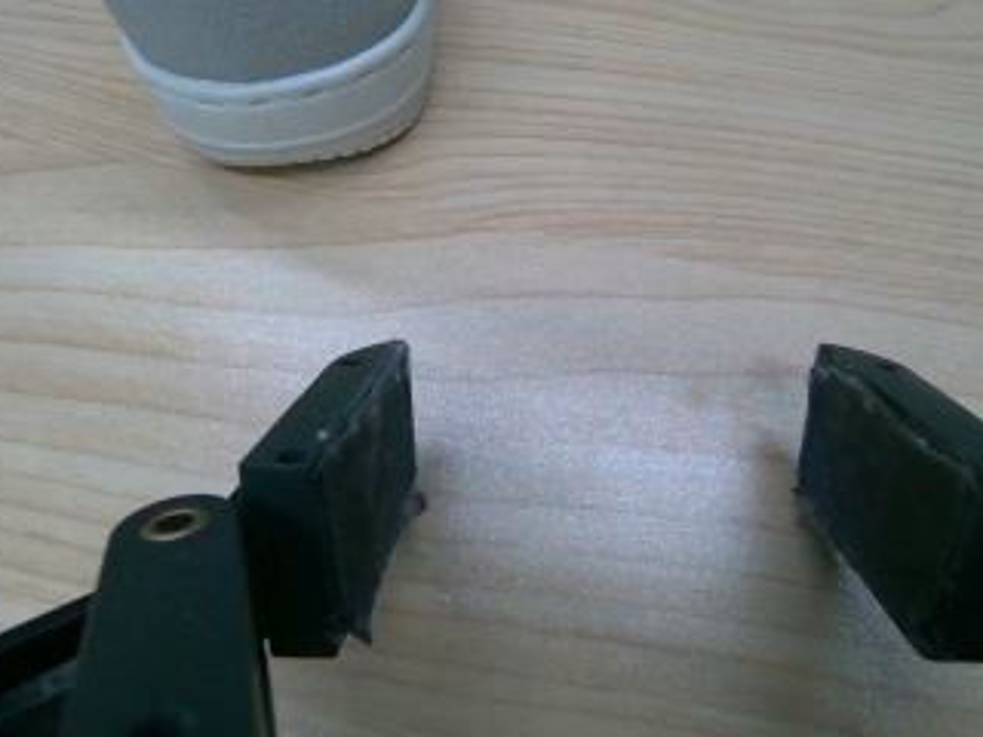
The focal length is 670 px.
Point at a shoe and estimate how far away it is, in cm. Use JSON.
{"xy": [287, 81], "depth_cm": 11.9}
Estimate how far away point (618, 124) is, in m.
0.146
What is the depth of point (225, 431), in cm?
11.1
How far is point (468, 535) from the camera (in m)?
0.103
